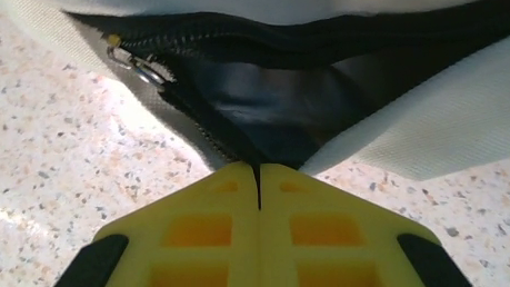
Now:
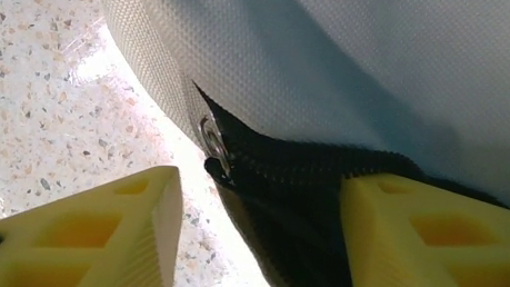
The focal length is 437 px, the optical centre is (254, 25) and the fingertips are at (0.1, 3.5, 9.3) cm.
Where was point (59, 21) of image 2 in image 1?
out of view
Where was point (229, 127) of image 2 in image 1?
[109, 29]
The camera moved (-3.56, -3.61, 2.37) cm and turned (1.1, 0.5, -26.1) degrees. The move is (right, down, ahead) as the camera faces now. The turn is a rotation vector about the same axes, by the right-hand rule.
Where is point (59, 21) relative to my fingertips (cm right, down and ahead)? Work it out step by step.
Match in image 1: out of view, so can't triangulate
Depth ≈ 14.3 cm
Right of the camera = (x - centre x) · depth / focal length = (59 - 254) · 14.3 / 437 = -6.4 cm
Down from the camera = (y - centre y) · depth / focal length = (21 - 25) · 14.3 / 437 = -0.1 cm
From the fingertips = (right, down, depth) - fingertips = (-6.4, -0.1, 14.3) - (0.1, 3.5, 9.3) = (-6.5, -3.6, 5.0) cm
Between the fingers? no
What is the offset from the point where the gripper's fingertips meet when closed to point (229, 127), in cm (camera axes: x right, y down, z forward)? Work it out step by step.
Match in image 1: (109, 29)
Lens distortion: small
Without the rotation = (109, 29) rotated by (-1.1, -0.5, 26.1) degrees = (116, -28)
Shift in y = -28 - 127 = -155 px
Pixels from centre = -28 - 25 = -53 px
Depth = (focal length · move down - pixels from centre · move ahead) / shift = (437 · (-3.61) - (-53) · 2.37) / (-155) = (-1577.57 - (-125.61)) / (-155) = -1451.96 / (-155) = 9.4 cm
Right of the camera = (x - centre x) · depth / focal length = (229 - 254) · 9.4 / 437 = -0.5 cm
Down from the camera = (y - centre y) · depth / focal length = (127 - 25) · 9.4 / 437 = 2.2 cm
From the fingertips = (right, down, depth) - fingertips = (-0.5, 2.2, 9.4) - (0.1, 3.5, 9.3) = (-0.6, -1.3, 0.1) cm
Between the fingers? maybe
